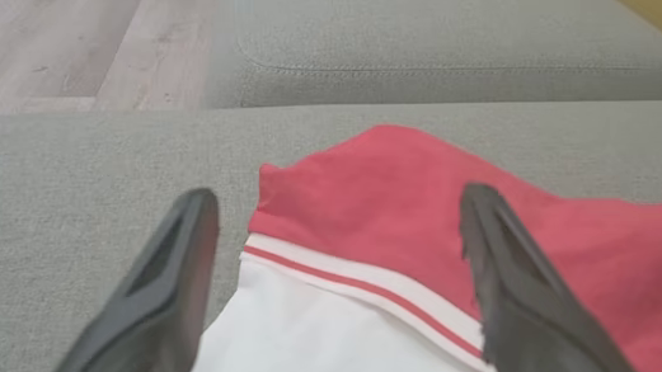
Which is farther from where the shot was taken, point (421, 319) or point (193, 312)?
point (421, 319)

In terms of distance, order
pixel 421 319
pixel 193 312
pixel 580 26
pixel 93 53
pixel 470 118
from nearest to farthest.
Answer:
pixel 193 312 < pixel 421 319 < pixel 470 118 < pixel 580 26 < pixel 93 53

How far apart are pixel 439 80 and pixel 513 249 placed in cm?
56.8

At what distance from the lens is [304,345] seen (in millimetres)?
247

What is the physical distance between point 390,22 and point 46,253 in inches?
18.57

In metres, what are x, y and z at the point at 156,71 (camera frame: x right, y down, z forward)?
(-0.392, -0.259, 1.391)

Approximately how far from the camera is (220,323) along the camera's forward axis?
271 mm

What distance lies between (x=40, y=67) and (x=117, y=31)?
0.881ft

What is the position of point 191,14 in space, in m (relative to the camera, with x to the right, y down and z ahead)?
(-0.389, -0.479, 1.712)

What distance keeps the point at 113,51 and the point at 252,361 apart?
1.382 metres

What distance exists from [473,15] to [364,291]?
52.2cm

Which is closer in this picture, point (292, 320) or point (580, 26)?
point (292, 320)

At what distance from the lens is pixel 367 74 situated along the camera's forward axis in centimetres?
63.0

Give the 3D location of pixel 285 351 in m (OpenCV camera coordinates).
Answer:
(-0.018, 0.065, 0.248)

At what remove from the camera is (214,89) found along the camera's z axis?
0.681 metres

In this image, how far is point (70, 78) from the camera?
133.5cm

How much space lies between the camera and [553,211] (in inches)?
10.82

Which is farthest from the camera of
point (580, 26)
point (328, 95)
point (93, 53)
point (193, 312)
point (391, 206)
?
point (93, 53)

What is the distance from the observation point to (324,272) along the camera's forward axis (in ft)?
0.920

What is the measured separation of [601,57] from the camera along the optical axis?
672mm

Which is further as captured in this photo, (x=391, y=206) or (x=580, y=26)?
(x=580, y=26)

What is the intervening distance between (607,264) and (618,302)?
0.049 ft

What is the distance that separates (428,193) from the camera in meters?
0.276
